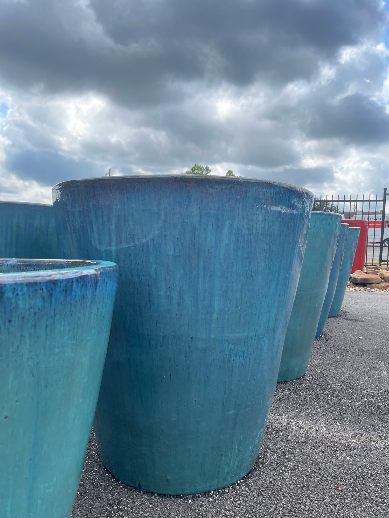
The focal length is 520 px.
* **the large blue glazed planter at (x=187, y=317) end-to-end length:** 114 centimeters
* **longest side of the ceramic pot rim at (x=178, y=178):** 88 centimeters
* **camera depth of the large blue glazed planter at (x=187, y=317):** 182 centimeters
